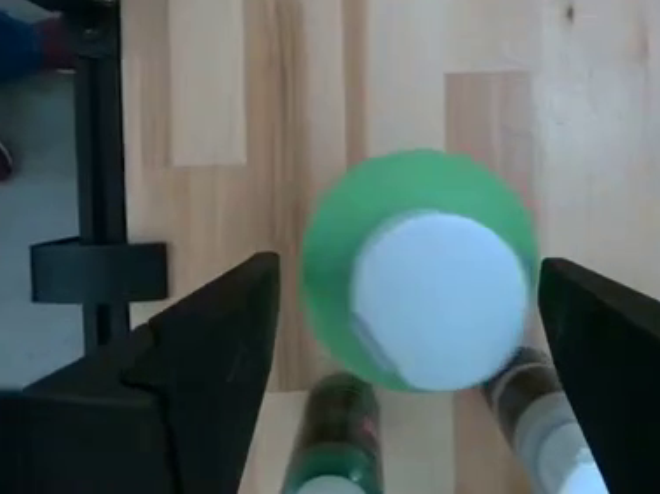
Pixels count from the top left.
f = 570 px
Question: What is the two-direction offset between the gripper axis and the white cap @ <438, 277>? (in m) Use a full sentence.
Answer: Lining up the fingers on the white cap @ <438, 277> means moving them 0.001 m to the right and 0.013 m up.

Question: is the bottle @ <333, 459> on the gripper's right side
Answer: no

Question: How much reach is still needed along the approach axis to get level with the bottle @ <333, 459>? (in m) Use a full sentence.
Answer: Measured along the approach axis, the fingertips are short of the bottle @ <333, 459> by 0.041 m.

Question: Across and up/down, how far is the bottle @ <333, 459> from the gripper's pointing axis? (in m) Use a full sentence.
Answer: In gripper coordinates, pointing the fingers straight at the bottle @ <333, 459> calls for a shift of 0.019 m to the left and 0.089 m down.

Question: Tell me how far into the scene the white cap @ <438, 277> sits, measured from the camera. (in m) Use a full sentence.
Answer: The estimated depth of the white cap @ <438, 277> from the camera is 0.085 m.

